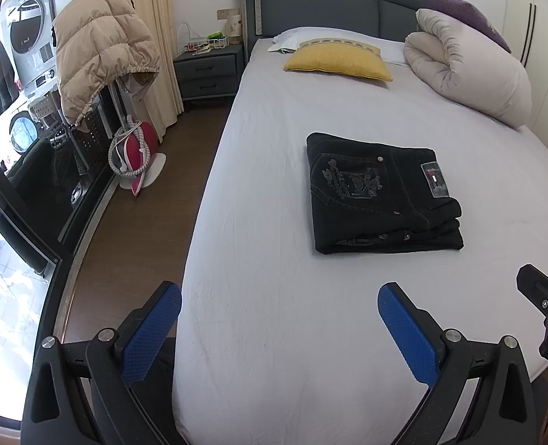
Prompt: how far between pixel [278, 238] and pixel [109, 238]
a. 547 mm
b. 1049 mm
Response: b

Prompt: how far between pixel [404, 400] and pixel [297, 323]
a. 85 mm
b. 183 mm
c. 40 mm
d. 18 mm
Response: b

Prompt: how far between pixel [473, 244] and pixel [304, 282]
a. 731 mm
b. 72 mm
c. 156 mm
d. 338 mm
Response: d

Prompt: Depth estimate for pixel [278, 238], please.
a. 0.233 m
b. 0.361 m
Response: b

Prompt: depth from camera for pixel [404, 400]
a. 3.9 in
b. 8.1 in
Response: b

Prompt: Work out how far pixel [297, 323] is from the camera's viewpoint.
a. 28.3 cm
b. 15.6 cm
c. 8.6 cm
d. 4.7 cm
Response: a

